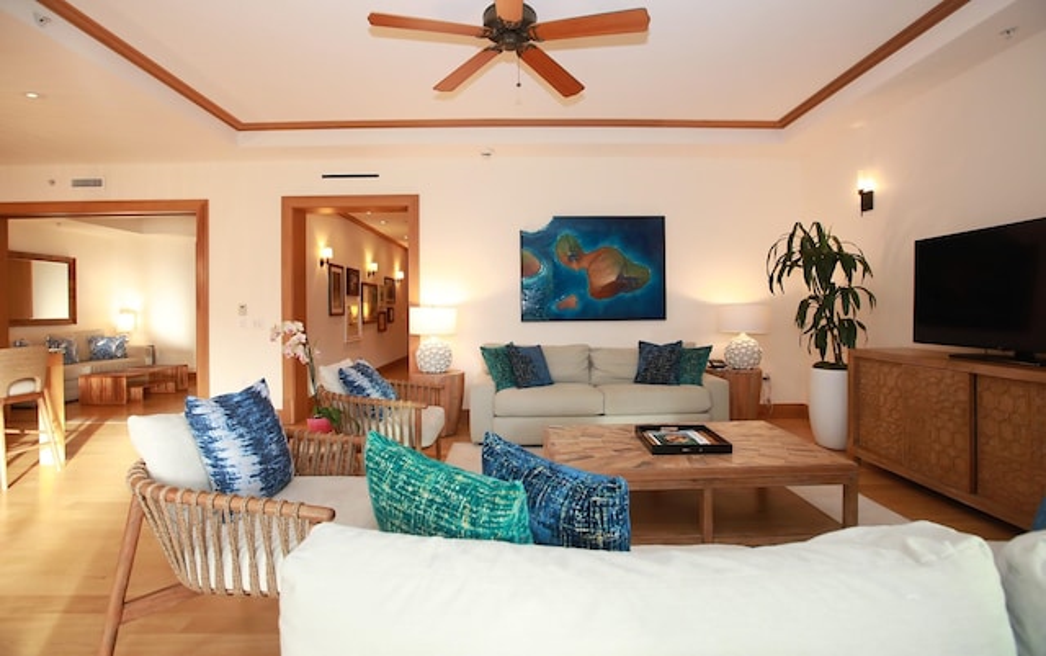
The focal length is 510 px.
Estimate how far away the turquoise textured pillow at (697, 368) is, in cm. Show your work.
Edges: (695, 346), (695, 385)
Actual size ≈ 34.3 cm
Apparent size = 385 − 346 = 39 px
Distance = focal length × actual size / apparent size = 510 × 34.3 / 39 = 448.5 cm
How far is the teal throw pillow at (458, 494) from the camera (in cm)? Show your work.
Edges: (365, 480), (527, 498)
Actual size ≈ 32.6 cm
Apparent size = √((527 − 365)² + (498 − 480)²) = 163 px
Distance = focal length × actual size / apparent size = 510 × 32.6 / 163 = 102.0 cm
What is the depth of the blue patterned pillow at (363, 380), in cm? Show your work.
Edges: (337, 370), (397, 398)
Actual size ≈ 42.2 cm
Apparent size = √((397 − 337)² + (398 − 370)²) = 66 px
Distance = focal length × actual size / apparent size = 510 × 42.2 / 66 = 326.1 cm
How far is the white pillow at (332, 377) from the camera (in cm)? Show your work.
Edges: (344, 358), (344, 394)
Actual size ≈ 21.7 cm
Apparent size = 394 − 358 = 36 px
Distance = focal length × actual size / apparent size = 510 × 21.7 / 36 = 307.4 cm
